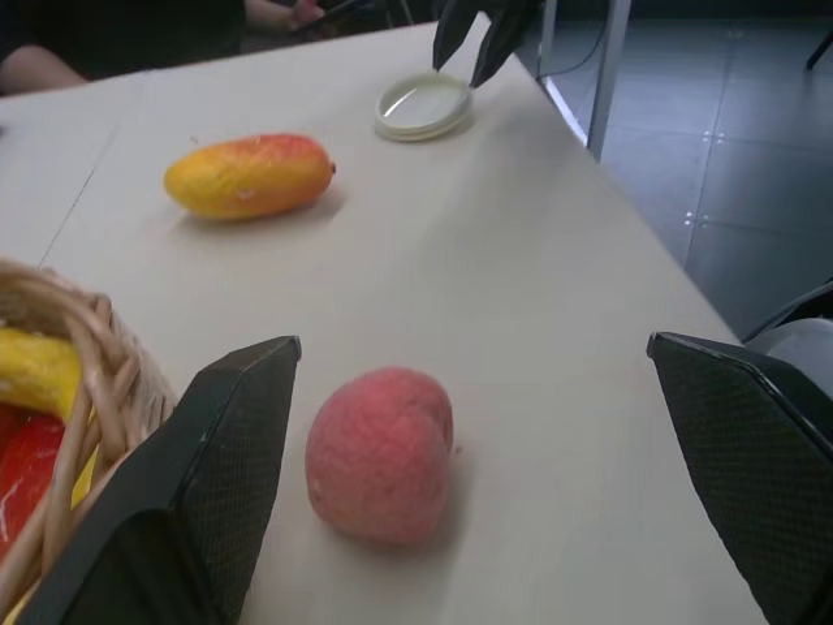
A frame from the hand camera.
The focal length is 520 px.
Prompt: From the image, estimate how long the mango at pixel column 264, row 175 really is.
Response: I make the mango at pixel column 264, row 175 about 4.2 in.

